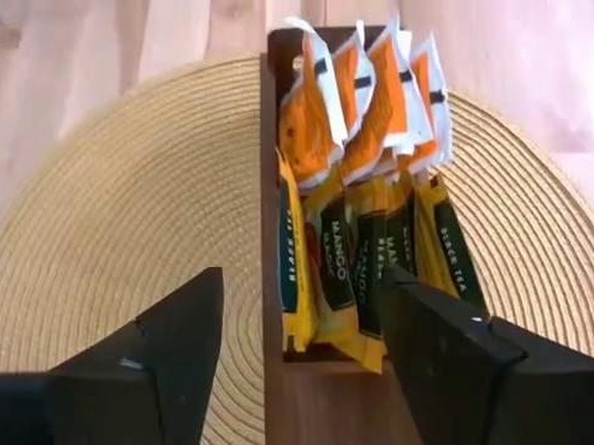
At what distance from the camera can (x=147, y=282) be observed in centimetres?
21.6

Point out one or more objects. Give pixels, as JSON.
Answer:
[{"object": "long brown box", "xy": [269, 223]}]

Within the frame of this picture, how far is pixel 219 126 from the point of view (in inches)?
9.92

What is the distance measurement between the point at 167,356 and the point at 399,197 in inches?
4.73

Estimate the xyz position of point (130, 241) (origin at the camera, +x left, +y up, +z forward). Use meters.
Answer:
(0.095, -0.011, 0.223)

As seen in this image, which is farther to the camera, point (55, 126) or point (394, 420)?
point (55, 126)

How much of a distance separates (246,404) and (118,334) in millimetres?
149

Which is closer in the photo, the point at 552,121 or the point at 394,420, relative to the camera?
the point at 394,420

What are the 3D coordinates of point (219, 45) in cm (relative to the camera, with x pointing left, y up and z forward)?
(5.4, 12.4, 27.6)

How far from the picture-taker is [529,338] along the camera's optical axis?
0.228 ft

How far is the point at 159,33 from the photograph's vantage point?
27.7cm

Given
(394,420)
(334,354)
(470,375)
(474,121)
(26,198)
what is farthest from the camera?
(474,121)

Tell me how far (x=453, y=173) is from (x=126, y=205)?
19.6 centimetres

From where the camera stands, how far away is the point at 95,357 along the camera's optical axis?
0.195 feet

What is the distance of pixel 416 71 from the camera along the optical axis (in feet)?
0.59

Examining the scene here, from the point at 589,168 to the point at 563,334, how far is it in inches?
4.12

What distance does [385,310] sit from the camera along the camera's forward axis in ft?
0.34

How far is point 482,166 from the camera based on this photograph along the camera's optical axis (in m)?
0.25
